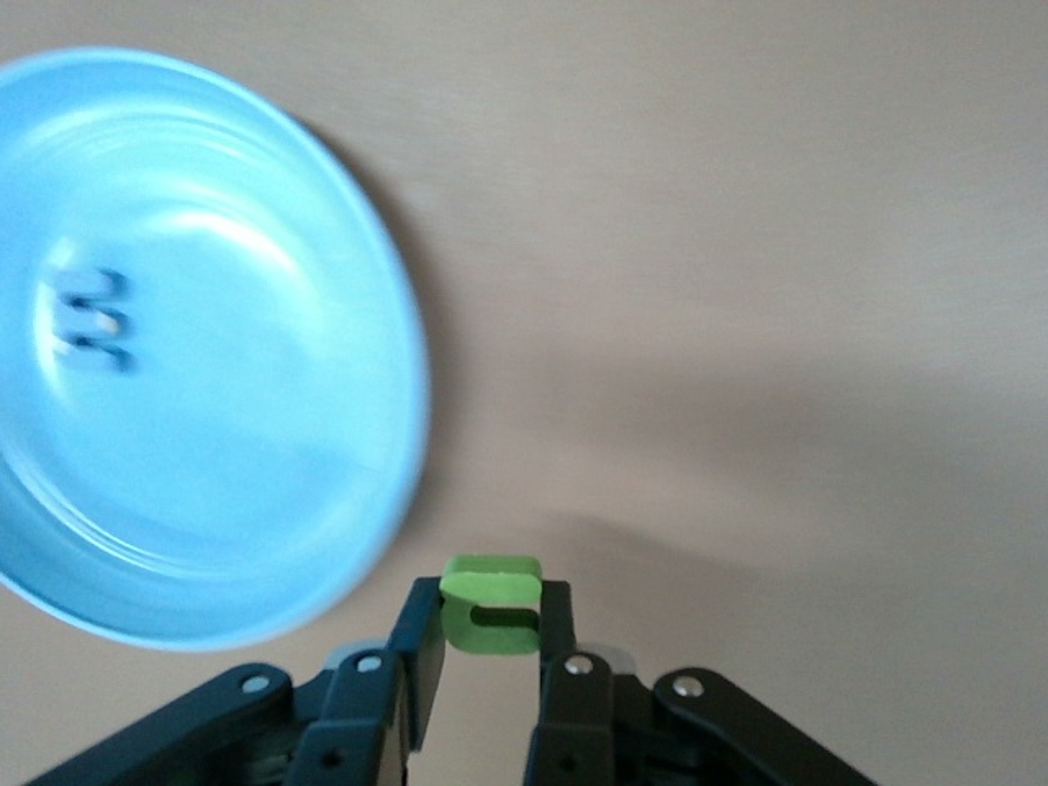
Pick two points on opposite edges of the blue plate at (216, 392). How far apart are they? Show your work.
Physical span: about 18.6 cm
Edges: (214, 74), (214, 647)
Span in pixels = 647 - 74 = 573 px
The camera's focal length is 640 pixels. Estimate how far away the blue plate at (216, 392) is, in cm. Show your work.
Depth = focal length * physical span / span in pixels = 640 * 18.6 / 573 = 20.8 cm
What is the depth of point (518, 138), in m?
0.20
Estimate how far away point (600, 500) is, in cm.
22.3
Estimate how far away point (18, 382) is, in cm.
23.6
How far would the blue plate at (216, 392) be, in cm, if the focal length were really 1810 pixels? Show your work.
Depth = focal length * physical span / span in pixels = 1810 * 18.6 / 573 = 58.8 cm
